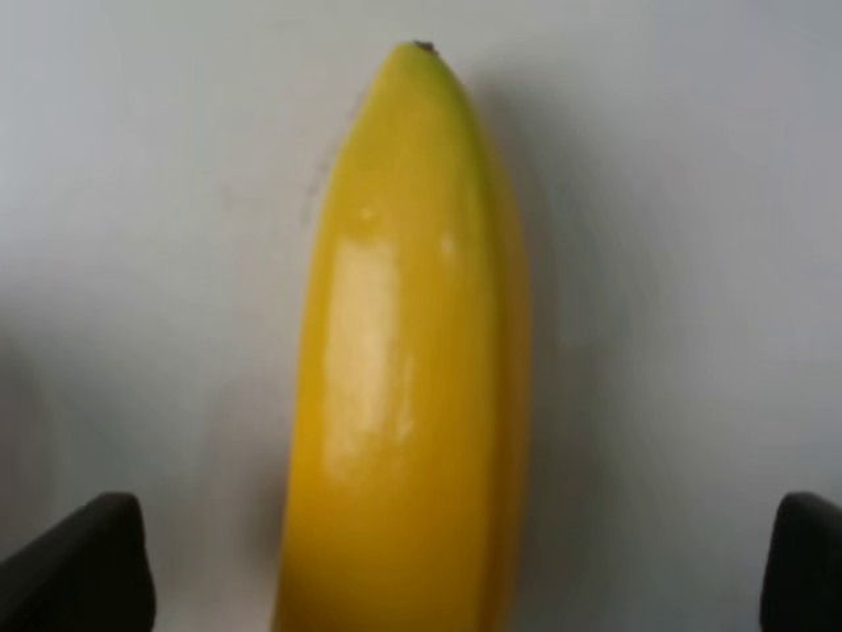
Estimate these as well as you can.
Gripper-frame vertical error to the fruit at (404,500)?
About 10 mm up.
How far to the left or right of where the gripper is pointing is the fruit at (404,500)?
Should be 7 mm left.
